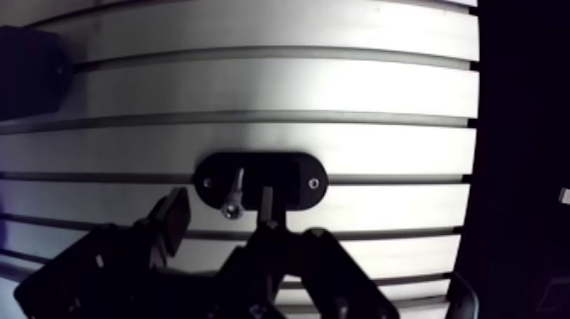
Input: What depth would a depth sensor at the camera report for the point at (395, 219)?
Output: 0.265 metres
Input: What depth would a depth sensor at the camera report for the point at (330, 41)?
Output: 0.231 metres
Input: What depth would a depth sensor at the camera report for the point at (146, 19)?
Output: 0.228 metres
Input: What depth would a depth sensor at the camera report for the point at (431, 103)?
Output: 0.241 metres
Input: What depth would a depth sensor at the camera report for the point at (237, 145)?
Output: 0.252 metres
